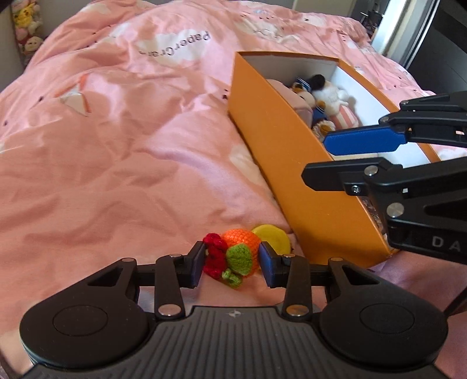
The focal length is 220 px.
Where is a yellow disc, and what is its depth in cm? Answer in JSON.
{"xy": [273, 237], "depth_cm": 23.8}
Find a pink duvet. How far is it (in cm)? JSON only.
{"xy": [116, 152], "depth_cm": 26.6}
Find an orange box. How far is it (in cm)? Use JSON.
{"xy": [295, 163], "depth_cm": 21.4}
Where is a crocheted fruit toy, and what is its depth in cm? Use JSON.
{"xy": [233, 256], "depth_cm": 14.0}
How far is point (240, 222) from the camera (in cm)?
24.9
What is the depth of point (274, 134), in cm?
23.7
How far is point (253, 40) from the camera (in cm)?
48.0
